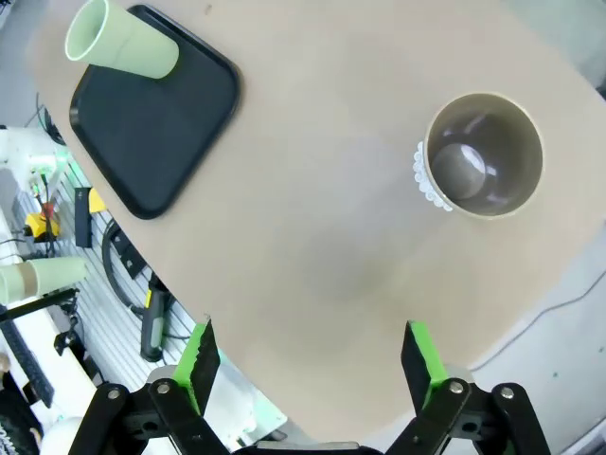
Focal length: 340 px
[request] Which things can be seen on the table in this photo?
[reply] A black tray, a pale green cup, a round tan container and a white scalloped item beside it.
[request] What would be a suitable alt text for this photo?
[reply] A robot gripper's view of a tan table with a few household items on it.
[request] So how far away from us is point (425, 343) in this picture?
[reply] about 11.6 centimeters
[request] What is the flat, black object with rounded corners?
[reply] A tray
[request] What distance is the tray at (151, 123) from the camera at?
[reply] about 46.2 centimeters
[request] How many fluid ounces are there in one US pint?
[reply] 16 fluid ounces
